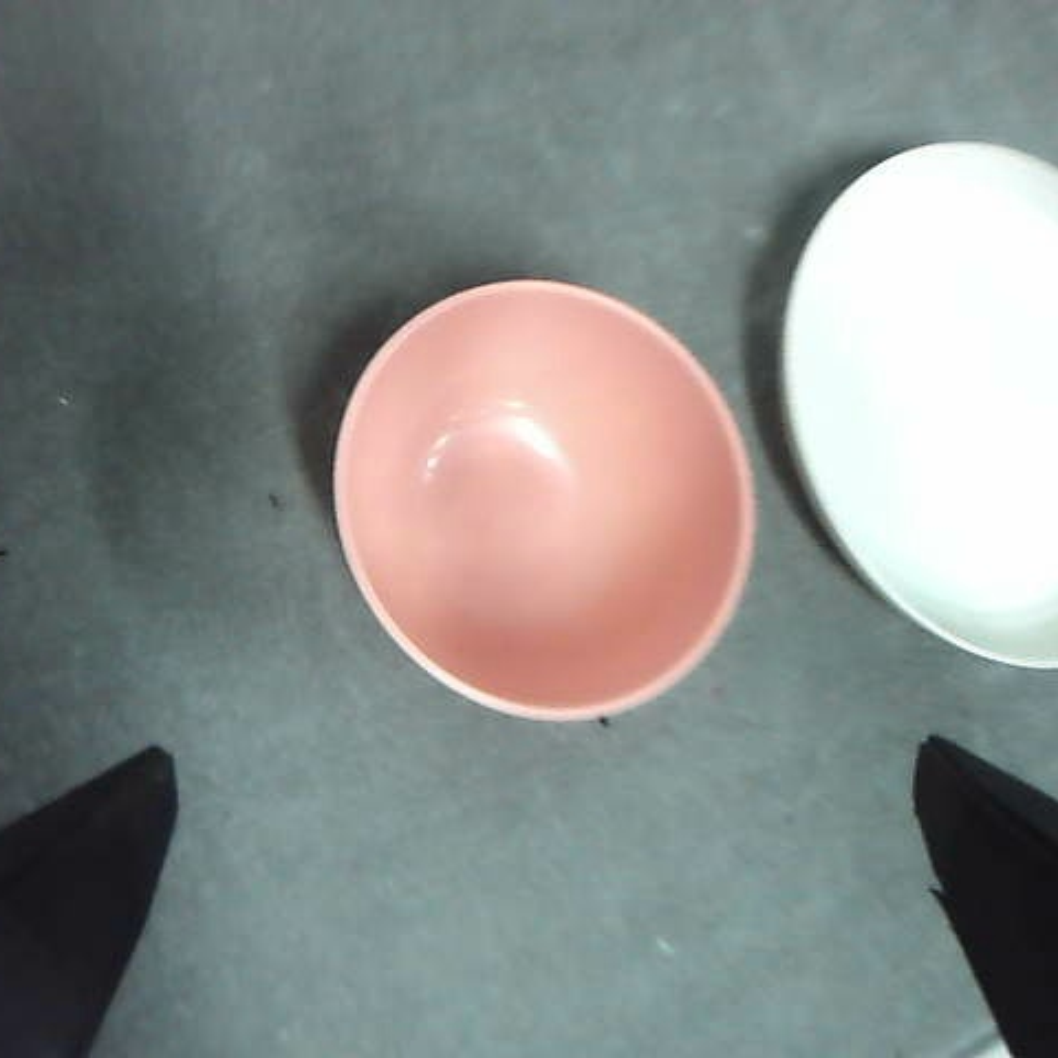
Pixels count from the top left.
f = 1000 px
In the real world, how wide is the bowl near <545, 494>? Give it in inches.
Side to side, the width of the bowl near <545, 494> is about 4.8 in.

